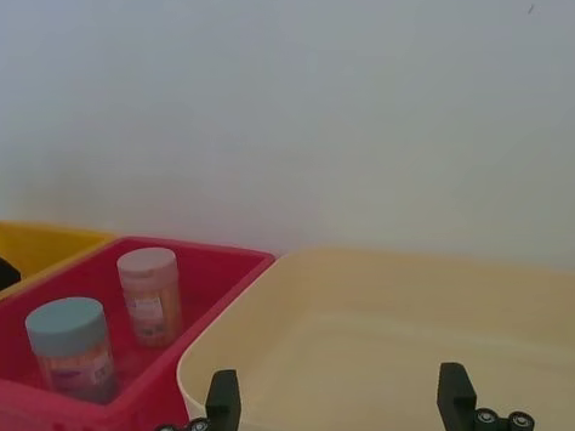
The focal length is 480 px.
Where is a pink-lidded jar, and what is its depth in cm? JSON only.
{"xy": [146, 268], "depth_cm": 39.9}
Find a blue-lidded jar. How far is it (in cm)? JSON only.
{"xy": [68, 327], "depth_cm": 31.3}
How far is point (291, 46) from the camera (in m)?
0.402
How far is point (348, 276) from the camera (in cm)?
46.5
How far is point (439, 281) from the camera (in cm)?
43.9
